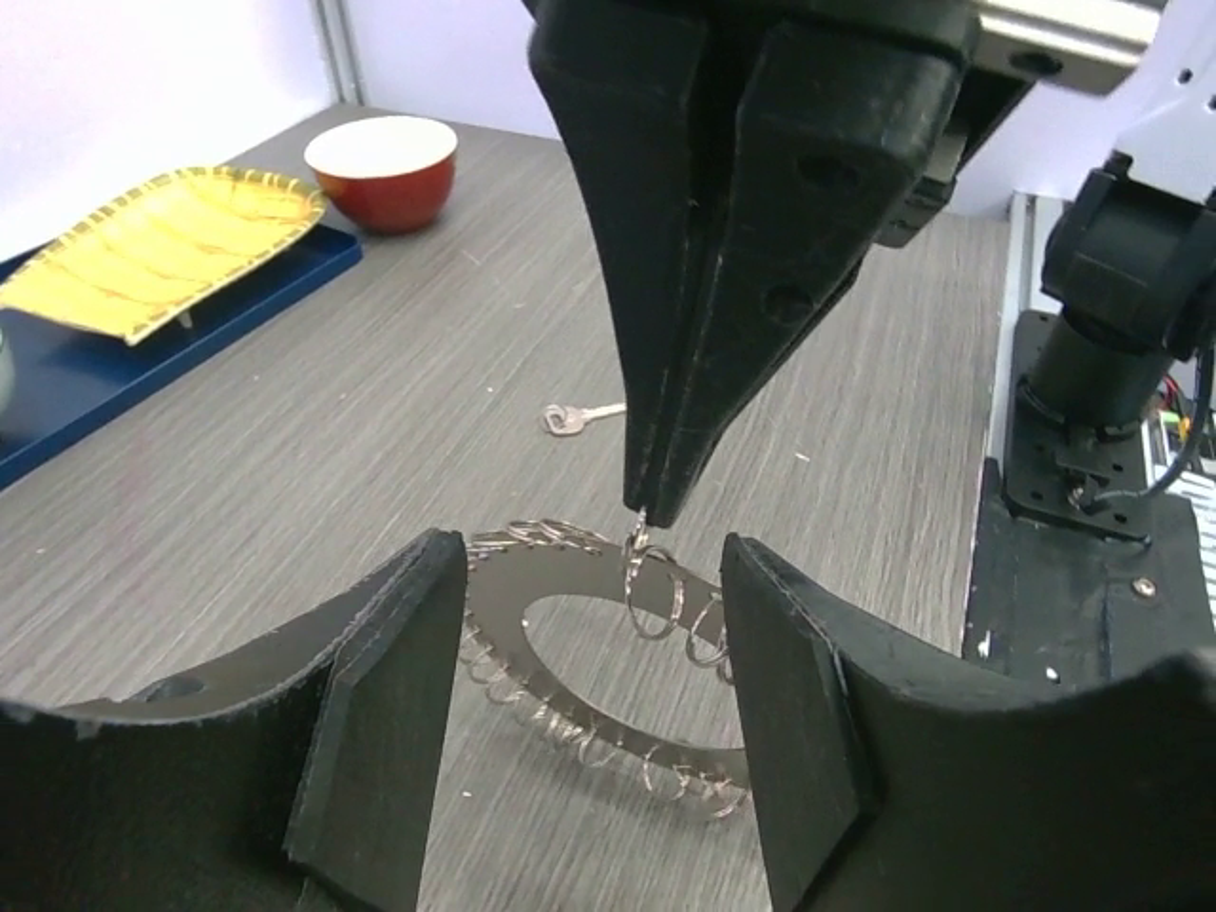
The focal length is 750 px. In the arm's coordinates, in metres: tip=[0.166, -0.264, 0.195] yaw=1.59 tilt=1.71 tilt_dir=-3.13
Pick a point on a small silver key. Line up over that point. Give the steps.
Small silver key: at (563, 418)
Where the gripper would land: (593, 551)
Error right in the image ~ -0.024 m
Error up in the image ~ 0.248 m
Image right, in the arm's axes = (cos(yaw), sin(yaw)) = (cos(1.59), sin(1.59)) = (-0.019, 1.000)
Image up, in the arm's axes = (-sin(yaw), cos(yaw)) = (-1.000, -0.019)
Move = error right * image right + error up * image up = -0.024 * (-0.019, 1.000) + 0.248 * (-1.000, -0.019) = (-0.248, -0.029) m
Goal = tip + move = (0.166, -0.264) + (-0.248, -0.029) = (-0.082, -0.293) m
Distance to move = sqrt((-0.248)**2 + (-0.029)**2) = 0.250 m
Already lined up (within 0.02 m)? 0.250 >= 0.02, so no
